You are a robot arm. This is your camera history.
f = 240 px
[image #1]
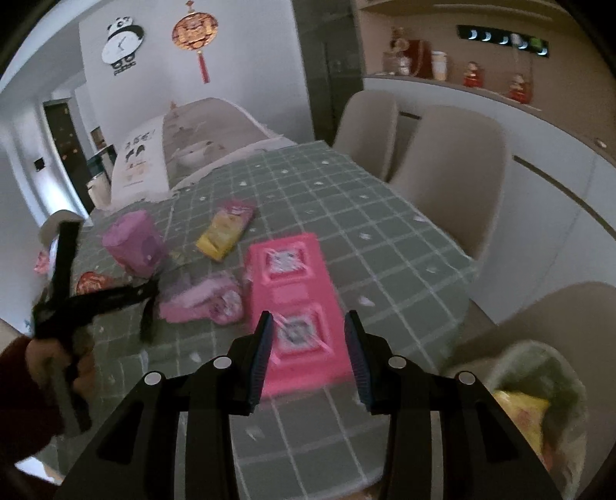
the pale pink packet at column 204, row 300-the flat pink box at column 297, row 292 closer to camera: the flat pink box
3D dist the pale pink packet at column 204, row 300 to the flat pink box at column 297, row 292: 12 centimetres
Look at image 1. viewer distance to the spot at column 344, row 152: 112 centimetres
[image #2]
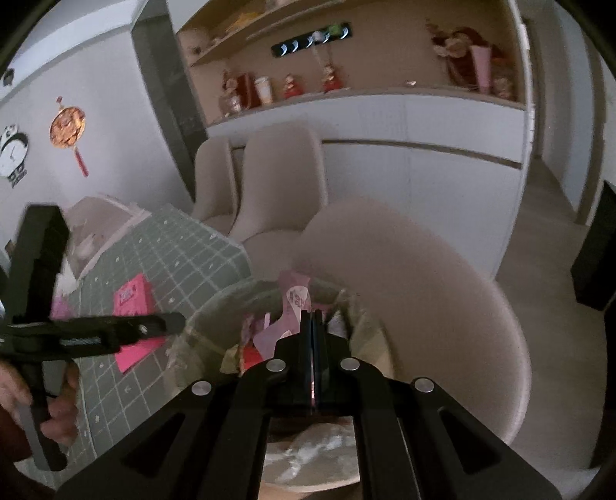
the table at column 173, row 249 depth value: 49 centimetres
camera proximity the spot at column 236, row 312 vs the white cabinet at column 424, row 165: the spot at column 236, row 312
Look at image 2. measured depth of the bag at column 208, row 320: 25 centimetres
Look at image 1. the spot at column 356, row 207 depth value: 38 centimetres
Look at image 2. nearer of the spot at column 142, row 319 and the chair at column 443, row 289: the spot at column 142, row 319
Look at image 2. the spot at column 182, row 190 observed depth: 207 centimetres
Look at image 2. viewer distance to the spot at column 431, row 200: 78 centimetres
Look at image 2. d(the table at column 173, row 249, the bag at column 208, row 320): 32 centimetres
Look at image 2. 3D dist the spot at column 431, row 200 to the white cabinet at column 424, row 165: 14 centimetres
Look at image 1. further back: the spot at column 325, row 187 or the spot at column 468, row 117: the spot at column 468, row 117
